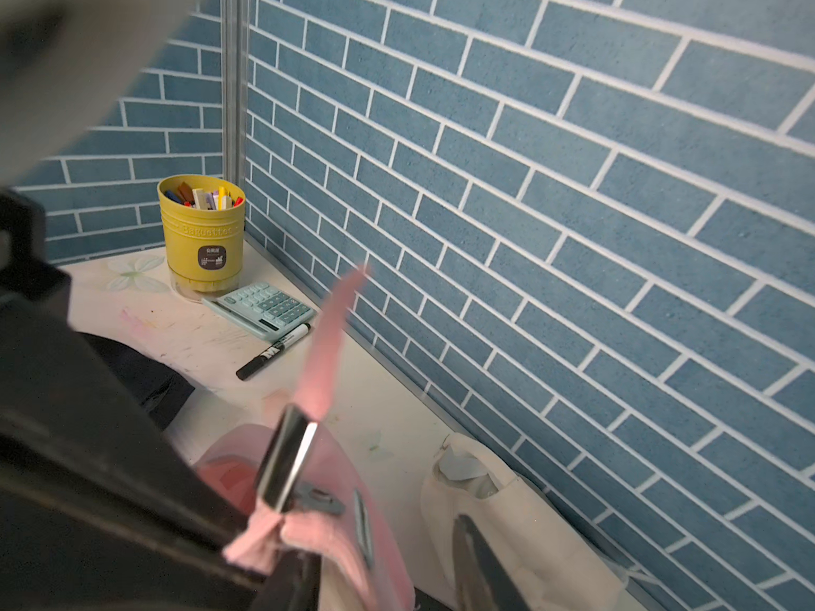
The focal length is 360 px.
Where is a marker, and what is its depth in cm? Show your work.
Location: (291, 338)
Endpoints: (238, 377), (309, 324)
Size in the image = √((309 - 238)² + (377 - 324)²) = 89 px
Real size ≈ 14.4 cm
Distance = focal length × real size / size in the image = 360 × 14.4 / 89 = 58.2 cm
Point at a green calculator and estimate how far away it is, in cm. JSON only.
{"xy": [256, 307], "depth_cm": 59.2}
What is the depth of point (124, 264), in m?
0.62
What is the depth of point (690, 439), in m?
0.37
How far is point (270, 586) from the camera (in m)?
0.07
